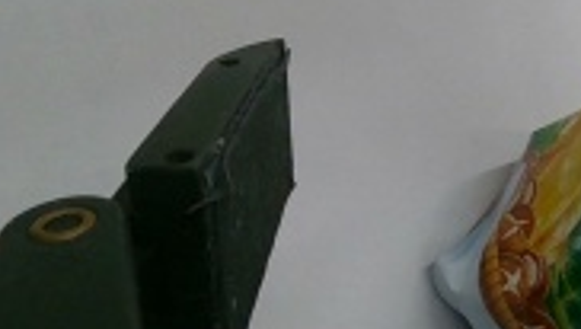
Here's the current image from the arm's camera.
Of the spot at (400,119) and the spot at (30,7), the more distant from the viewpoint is the spot at (400,119).
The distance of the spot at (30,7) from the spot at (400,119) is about 10.8 centimetres.
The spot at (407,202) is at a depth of 20.9 centimetres.
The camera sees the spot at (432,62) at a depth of 22.8 centimetres.
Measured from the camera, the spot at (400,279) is 20.1 centimetres away.
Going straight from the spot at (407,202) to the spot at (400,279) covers 2.3 centimetres.
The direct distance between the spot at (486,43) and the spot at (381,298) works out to 10.1 centimetres.
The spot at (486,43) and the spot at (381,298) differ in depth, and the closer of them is the spot at (381,298).
